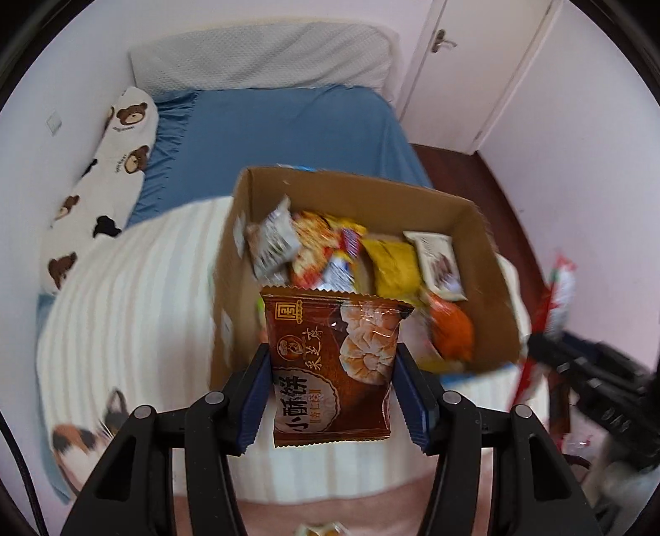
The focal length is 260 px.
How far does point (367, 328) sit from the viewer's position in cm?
9.7

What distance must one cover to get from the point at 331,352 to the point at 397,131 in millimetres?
1267

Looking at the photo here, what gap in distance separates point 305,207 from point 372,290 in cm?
14.9

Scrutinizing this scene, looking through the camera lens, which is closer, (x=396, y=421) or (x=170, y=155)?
(x=396, y=421)

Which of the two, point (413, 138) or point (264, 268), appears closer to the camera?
point (264, 268)

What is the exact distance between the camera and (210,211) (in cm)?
37.9

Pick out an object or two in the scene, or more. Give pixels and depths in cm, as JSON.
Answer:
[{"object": "plain brown cardboard box", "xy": [488, 256], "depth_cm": 31.6}, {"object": "cream-striped blanket", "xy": [133, 289], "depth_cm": 27.6}, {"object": "glossy brown pastry packet", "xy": [329, 369], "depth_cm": 9.5}]

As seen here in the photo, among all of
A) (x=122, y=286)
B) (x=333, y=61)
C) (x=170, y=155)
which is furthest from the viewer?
(x=333, y=61)

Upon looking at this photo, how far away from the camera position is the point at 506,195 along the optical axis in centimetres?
169.8

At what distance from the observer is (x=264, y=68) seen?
109.0cm

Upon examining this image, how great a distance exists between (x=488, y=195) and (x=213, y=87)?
7.017 ft

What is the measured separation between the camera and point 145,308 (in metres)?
0.270

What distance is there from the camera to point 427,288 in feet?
1.132

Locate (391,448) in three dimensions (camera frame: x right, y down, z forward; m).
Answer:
(0.082, 0.237, 0.269)

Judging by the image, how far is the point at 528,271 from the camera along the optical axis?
1491 mm

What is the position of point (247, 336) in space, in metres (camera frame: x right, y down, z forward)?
(-0.100, 0.082, 0.291)

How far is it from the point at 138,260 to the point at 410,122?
1.972 meters

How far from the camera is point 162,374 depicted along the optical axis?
244 mm
